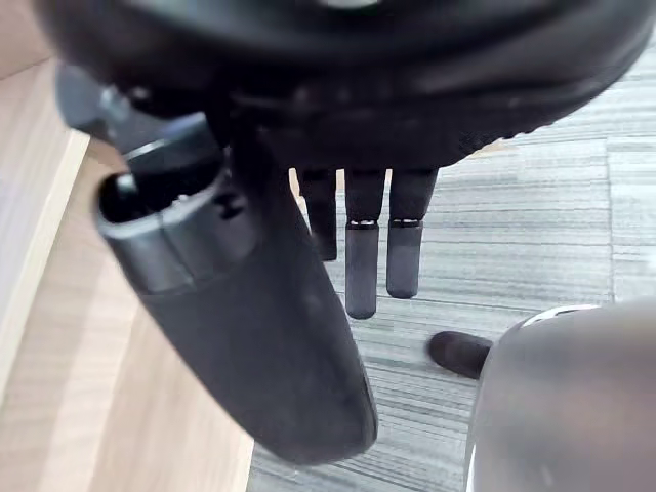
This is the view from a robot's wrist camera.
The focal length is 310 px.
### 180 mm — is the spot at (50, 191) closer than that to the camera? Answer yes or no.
No

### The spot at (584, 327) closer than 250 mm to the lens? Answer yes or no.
Yes

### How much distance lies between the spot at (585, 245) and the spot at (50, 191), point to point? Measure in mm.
Around 745 mm

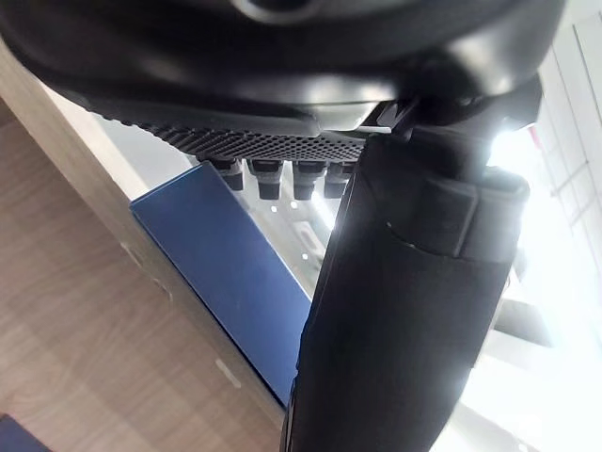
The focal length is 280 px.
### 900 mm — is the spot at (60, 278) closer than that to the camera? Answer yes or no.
Yes

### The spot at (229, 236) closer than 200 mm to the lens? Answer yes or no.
Yes

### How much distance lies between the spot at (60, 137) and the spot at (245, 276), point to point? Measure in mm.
Around 138 mm

